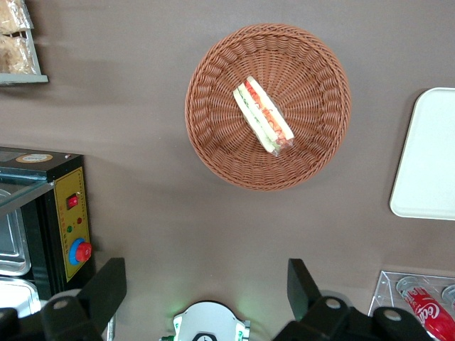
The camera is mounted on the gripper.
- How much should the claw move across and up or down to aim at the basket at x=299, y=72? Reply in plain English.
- Shift 143mm to the right and 179mm up.
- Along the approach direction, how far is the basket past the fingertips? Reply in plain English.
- Around 376mm to go.
